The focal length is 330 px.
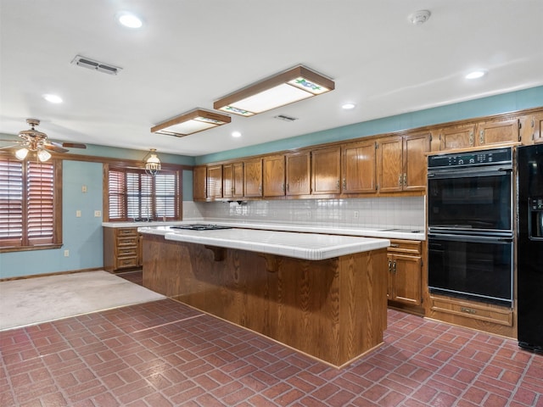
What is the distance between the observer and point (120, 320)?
353 cm

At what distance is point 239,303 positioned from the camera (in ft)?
10.9

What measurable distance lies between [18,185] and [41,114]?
6.37 feet

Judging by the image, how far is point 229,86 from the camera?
3207mm

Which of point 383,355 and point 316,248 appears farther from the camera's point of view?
point 383,355

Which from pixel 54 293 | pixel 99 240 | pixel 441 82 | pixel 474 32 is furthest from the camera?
pixel 99 240

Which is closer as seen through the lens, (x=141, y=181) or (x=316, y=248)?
(x=316, y=248)

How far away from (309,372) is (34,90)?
146 inches

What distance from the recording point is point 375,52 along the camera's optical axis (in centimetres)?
252

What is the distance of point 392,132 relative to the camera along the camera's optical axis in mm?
4191

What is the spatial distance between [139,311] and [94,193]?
3.37 metres

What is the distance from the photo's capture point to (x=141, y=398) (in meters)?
2.09

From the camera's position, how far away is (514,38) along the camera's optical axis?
2.30 meters

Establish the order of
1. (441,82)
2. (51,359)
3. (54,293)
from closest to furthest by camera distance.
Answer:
(51,359) → (441,82) → (54,293)

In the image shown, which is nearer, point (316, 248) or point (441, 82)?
point (316, 248)

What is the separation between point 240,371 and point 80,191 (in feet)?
16.9

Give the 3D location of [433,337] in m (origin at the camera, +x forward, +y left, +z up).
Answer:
(3.09, -1.54, -1.28)

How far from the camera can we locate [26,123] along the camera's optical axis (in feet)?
15.3

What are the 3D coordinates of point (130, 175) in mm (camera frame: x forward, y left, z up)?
(6781, 2945, 593)

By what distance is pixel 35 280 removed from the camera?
17.7 feet

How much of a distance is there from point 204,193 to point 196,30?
5359 millimetres

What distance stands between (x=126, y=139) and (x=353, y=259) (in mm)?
4837

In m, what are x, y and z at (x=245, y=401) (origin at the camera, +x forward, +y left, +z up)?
(2.06, 0.16, -1.25)
